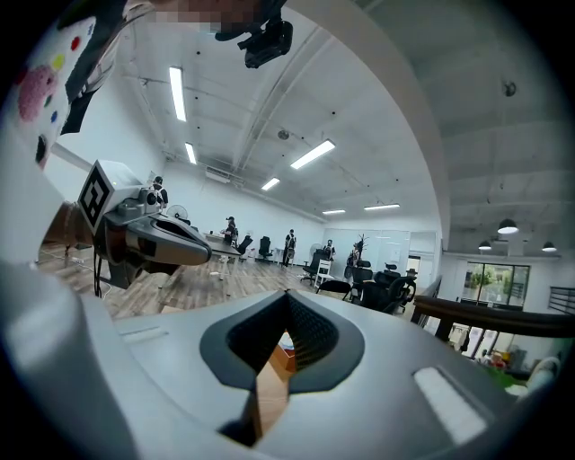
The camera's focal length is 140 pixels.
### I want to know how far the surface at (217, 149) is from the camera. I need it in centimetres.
377.4 centimetres

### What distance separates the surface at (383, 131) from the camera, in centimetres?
217.5 centimetres

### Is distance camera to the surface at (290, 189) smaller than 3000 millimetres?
no

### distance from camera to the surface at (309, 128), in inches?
105.8 inches

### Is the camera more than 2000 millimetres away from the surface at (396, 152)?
yes

